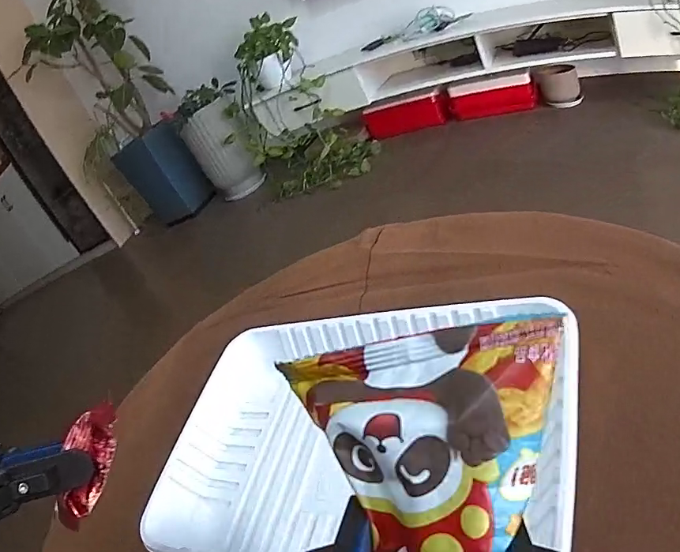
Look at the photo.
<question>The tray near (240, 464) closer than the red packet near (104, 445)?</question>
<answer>No.</answer>
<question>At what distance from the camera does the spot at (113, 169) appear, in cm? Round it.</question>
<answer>254 centimeters.</answer>
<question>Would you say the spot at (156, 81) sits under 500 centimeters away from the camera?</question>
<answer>Yes.</answer>
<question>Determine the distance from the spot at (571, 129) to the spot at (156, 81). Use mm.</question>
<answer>1814 millimeters.</answer>
